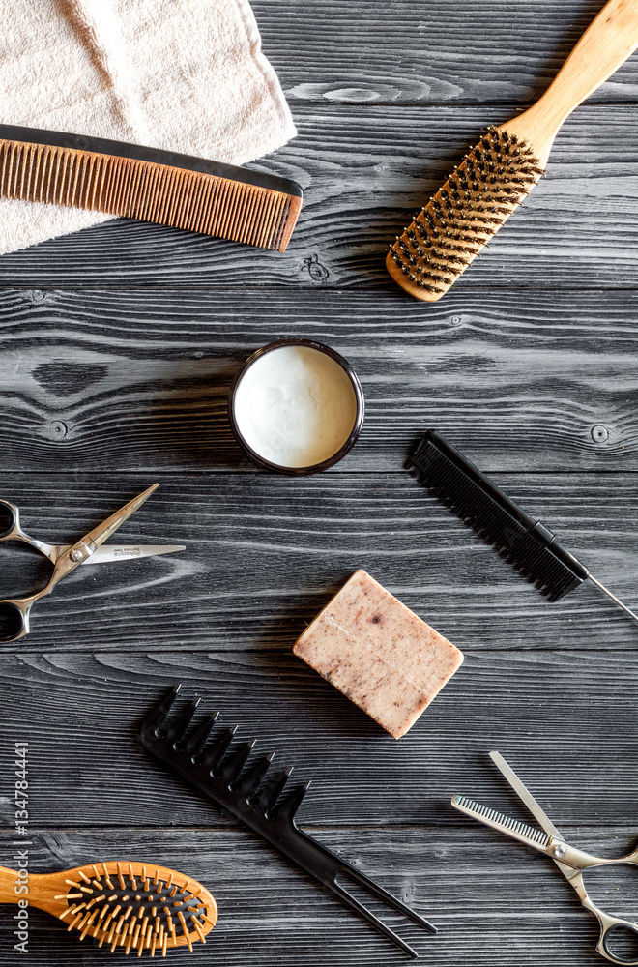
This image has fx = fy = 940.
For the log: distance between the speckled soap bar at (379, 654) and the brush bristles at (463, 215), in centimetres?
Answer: 24.0 centimetres
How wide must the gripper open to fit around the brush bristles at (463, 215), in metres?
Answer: 0.038 metres
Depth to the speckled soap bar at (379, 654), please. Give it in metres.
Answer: 0.515 metres
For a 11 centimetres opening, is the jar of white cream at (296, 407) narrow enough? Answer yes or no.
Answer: Yes
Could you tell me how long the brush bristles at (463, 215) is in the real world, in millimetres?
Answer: 101 millimetres
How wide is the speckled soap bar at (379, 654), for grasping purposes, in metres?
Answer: 0.058 metres
